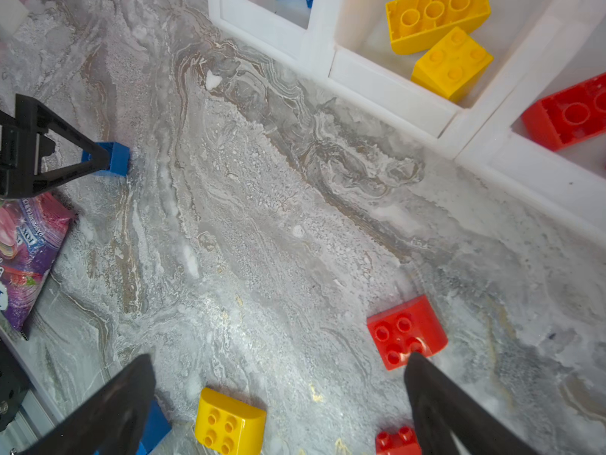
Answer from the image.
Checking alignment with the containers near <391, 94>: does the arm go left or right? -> right
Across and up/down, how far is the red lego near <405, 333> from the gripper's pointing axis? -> 91 millimetres to the right / 57 millimetres down
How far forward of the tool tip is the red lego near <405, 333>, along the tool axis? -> 64 millimetres
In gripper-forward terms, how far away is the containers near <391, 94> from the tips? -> 131 millimetres
